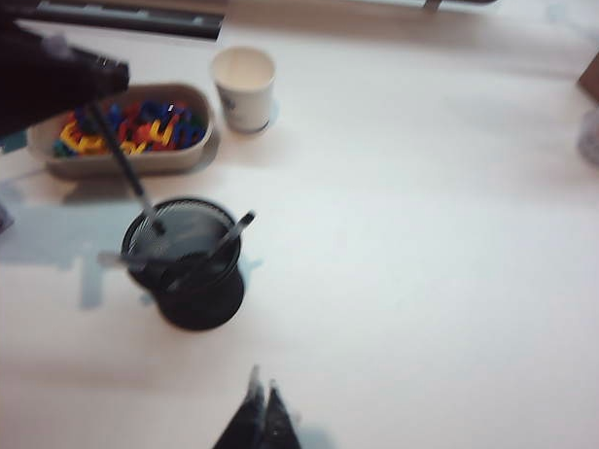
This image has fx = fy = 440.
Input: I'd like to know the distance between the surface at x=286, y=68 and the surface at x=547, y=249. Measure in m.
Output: Around 0.400 metres.
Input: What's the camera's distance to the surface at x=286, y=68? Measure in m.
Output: I'd estimate 0.614 metres.
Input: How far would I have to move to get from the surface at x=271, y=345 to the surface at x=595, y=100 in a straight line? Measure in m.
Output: Looks like 0.555 metres.
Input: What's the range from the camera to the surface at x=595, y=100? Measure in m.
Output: Looks like 0.606 metres.
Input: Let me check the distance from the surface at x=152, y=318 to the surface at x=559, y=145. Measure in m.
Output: Straight line: 0.525 metres.
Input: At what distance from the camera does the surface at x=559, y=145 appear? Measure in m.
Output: The depth is 0.560 metres.
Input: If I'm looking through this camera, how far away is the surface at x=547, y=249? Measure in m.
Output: Approximately 0.475 metres.
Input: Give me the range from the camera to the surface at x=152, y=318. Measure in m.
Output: The camera is 0.415 metres from the surface at x=152, y=318.
